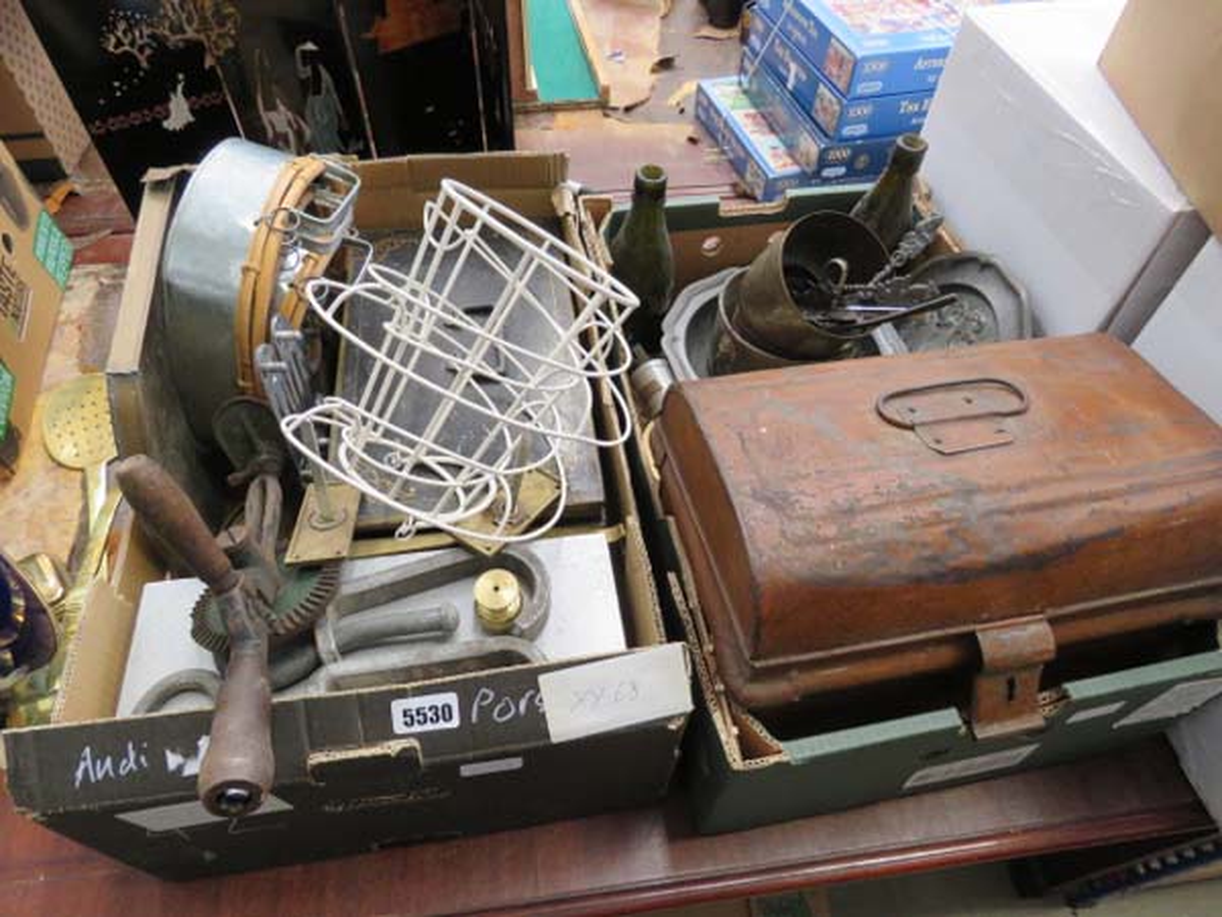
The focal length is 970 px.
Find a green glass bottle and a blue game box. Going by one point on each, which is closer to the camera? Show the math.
Green glass bottle: pixel (646, 255), depth ≈ 90.2 cm
Blue game box: pixel (776, 149), depth ≈ 110.5 cm
Comparison: 90.2 < 110.5
Closer to the camera: green glass bottle
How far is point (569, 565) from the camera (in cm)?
64.9
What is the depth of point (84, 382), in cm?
87.2
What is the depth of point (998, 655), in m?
0.59
